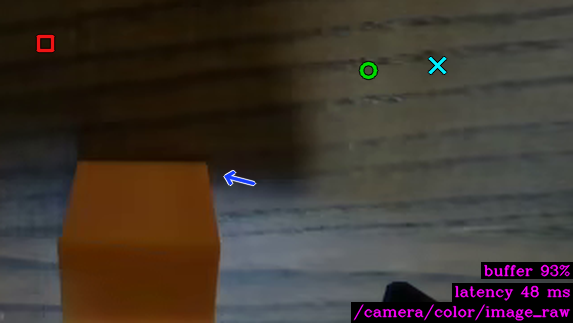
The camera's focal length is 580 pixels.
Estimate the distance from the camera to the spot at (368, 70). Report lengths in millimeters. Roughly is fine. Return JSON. {"answer_mm": 112}
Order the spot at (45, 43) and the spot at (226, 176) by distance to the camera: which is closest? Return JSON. {"answer": "spot at (45, 43)"}
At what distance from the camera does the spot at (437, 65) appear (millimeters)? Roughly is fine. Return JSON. {"answer_mm": 114}
